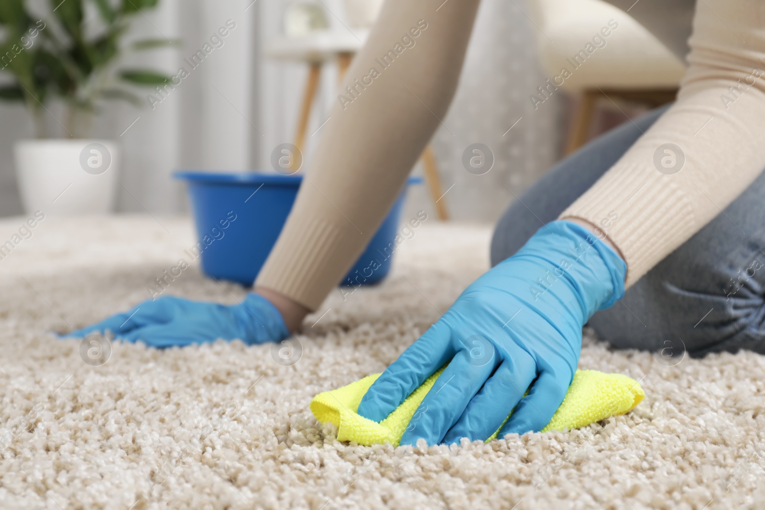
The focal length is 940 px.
> What's the grasp width for the ribbed sleeve cuff at (638, 214)?
Options: 4.7 cm | 8.9 cm
8.9 cm
> What's the minimum gripper opening that fits around the blue rubber glove at (505, 340)?
Options: 47.8 cm | 22.3 cm | 102.8 cm | 10.4 cm
10.4 cm
> Can you tell how far the blue rubber glove at (505, 340) is from the camera?
Options: 93.0 cm | 66.0 cm
66.0 cm
> Tell which is farther away: the bucket rim or the yellow microfiber cloth.
Options: the yellow microfiber cloth | the bucket rim
the bucket rim
> What's nearer the camera in this picture, the ribbed sleeve cuff at (638, 214) or the blue plastic basin?
Options: the ribbed sleeve cuff | the blue plastic basin
the ribbed sleeve cuff
